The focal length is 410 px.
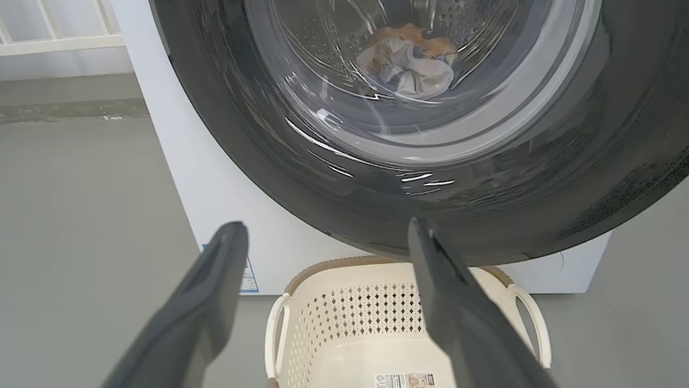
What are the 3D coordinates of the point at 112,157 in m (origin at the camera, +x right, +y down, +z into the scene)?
(-0.612, -0.094, 1.039)

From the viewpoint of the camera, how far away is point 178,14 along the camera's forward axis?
36.2cm

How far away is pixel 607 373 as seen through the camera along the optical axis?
1.746 feet

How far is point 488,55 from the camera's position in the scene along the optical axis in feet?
1.441

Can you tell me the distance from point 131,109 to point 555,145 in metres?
1.168

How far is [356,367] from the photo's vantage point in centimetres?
56.6

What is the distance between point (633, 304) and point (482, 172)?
391 millimetres

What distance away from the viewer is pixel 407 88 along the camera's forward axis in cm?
49.1

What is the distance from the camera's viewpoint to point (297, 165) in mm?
454

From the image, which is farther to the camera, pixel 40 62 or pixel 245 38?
pixel 40 62

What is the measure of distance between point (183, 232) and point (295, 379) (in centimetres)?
42.9

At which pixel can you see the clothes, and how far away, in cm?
(410, 64), 47.8 cm

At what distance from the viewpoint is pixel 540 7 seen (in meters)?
0.376

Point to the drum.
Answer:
(474, 24)

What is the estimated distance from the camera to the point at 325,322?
1.890 feet

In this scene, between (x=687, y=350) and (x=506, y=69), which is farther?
(x=687, y=350)

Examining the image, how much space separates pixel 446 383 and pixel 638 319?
304 millimetres

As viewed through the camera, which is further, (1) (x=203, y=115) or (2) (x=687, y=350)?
(2) (x=687, y=350)

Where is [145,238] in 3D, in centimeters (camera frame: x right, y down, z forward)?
(-40.1, 9.0, 80.9)
